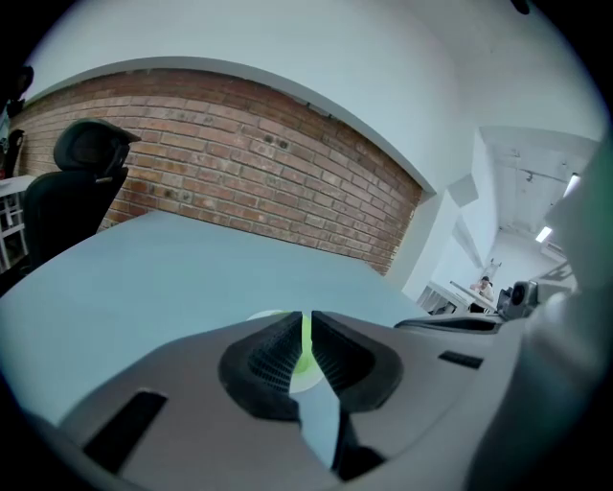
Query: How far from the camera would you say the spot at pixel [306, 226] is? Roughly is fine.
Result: 73 centimetres
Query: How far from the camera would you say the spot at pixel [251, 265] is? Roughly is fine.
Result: 41 centimetres
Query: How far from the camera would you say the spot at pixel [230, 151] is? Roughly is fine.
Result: 50 centimetres
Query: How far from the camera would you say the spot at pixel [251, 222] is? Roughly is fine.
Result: 64 centimetres
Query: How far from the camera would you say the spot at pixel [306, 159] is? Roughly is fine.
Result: 61 centimetres
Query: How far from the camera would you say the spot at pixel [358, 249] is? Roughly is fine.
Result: 89 centimetres
